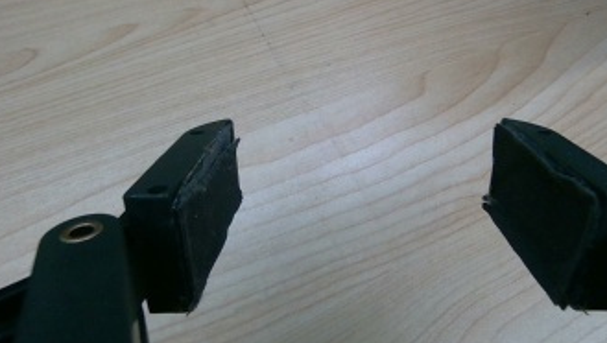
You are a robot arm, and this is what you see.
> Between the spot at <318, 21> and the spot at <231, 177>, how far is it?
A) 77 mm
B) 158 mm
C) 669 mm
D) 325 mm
B)
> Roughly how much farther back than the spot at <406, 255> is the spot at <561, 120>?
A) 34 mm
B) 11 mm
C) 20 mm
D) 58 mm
A)
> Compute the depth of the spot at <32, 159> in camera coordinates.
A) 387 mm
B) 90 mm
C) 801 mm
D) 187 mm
D)
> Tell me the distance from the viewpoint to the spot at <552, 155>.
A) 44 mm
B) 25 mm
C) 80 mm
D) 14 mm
C)
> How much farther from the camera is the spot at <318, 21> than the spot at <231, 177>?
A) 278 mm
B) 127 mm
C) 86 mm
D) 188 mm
B)
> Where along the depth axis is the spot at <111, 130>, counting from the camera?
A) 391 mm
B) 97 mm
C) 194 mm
C)
